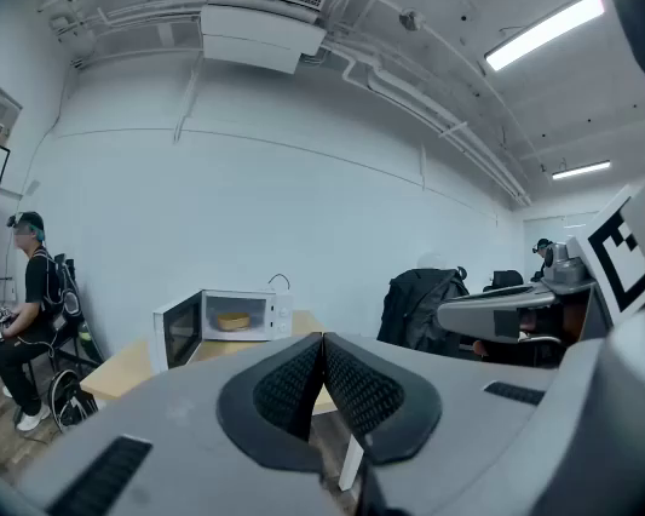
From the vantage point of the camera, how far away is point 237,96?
115.8 cm

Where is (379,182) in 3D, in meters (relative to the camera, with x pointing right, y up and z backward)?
(0.576, 0.754, -1.701)

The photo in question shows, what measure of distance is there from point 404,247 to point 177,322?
1.918m

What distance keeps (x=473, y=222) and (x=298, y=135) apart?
9.485 ft

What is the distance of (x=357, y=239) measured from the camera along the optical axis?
5.292 ft

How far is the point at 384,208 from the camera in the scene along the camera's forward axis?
5.650 feet

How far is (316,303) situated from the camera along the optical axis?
4.864 feet

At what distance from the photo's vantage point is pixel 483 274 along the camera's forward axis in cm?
259.9

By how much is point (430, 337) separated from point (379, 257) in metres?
1.012

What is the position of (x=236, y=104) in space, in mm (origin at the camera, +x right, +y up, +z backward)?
(-731, 1300, -1164)

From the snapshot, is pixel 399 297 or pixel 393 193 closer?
pixel 399 297

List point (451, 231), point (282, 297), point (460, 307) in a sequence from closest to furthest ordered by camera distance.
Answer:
point (460, 307), point (282, 297), point (451, 231)

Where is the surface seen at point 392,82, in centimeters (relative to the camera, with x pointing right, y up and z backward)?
(61.9, 148.4, -111.9)

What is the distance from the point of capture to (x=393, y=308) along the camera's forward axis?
0.953 m

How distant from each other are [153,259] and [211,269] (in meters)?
0.439

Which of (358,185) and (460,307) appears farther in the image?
(358,185)

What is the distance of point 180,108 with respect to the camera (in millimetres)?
958

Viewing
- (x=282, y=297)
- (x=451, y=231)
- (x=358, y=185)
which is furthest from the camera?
(x=451, y=231)

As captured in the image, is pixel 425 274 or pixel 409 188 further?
pixel 409 188

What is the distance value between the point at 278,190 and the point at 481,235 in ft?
10.730

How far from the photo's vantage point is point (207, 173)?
1124 mm

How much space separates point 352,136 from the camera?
1575 mm

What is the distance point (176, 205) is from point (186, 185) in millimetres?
162
